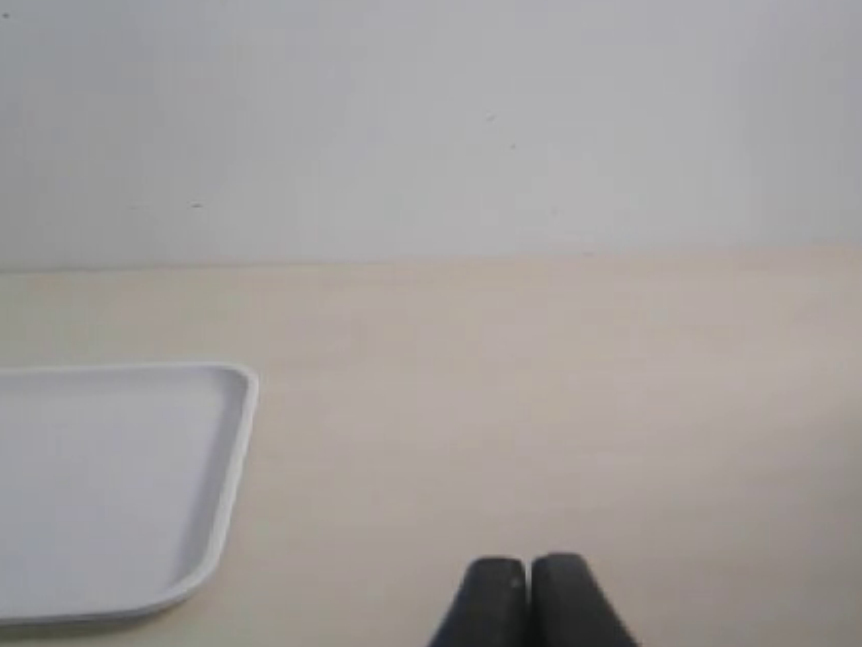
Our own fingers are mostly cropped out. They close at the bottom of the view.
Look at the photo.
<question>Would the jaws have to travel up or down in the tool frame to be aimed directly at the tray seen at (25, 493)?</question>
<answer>Down.</answer>
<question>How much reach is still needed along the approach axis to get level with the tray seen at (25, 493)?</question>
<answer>0.306 meters.</answer>
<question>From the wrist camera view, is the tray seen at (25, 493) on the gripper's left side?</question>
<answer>Yes.</answer>
